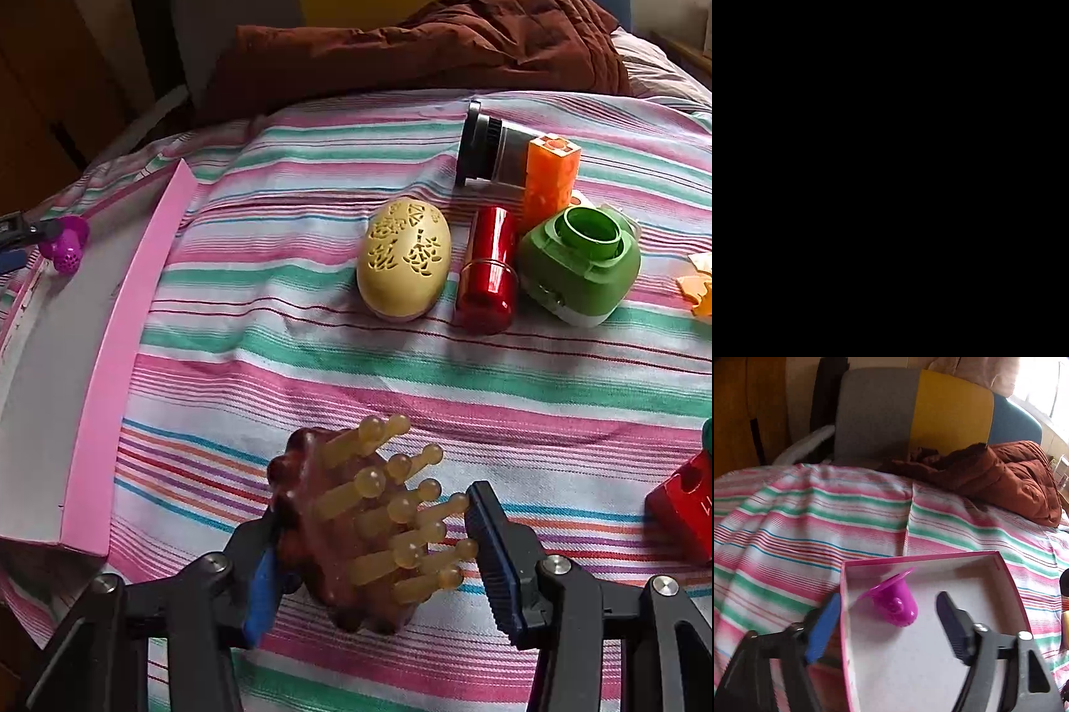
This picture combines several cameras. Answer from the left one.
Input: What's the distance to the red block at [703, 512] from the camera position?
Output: 9.9 cm or so.
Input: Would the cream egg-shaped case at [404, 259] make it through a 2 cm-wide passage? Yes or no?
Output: no
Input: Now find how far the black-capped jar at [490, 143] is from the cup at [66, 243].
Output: Roughly 36.9 cm in a straight line.
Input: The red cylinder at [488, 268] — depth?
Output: Somewhere near 15.7 cm.
